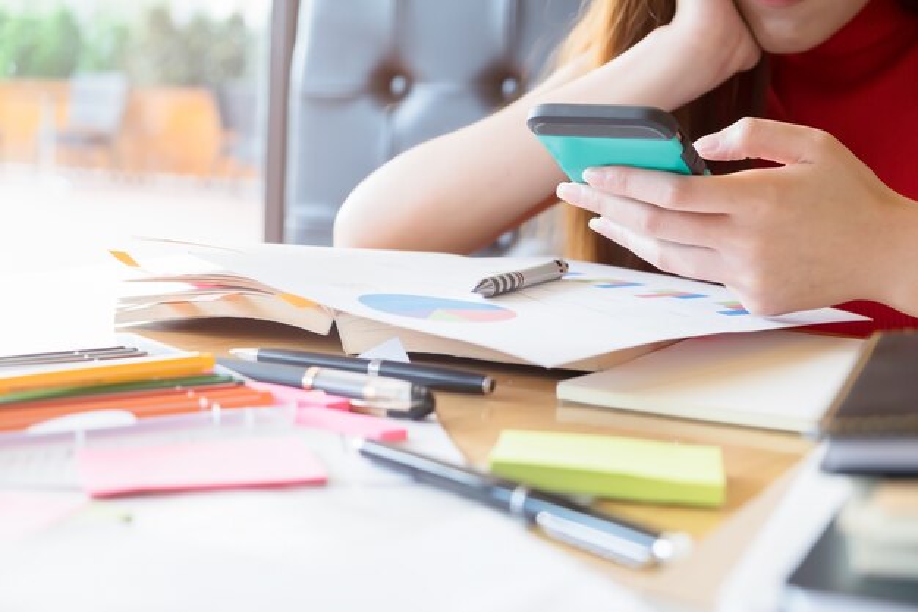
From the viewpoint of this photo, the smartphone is 0.729 m away.
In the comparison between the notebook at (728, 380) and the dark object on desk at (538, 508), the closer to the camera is the dark object on desk.
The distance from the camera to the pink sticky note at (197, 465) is 0.589 m.
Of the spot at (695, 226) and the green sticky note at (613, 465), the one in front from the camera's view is the green sticky note at (613, 465).
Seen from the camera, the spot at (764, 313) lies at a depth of 0.816 m.
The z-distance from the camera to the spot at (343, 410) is 0.674 m.
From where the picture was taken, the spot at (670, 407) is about 0.688 m away.
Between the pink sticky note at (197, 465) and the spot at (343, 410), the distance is 0.098 m.
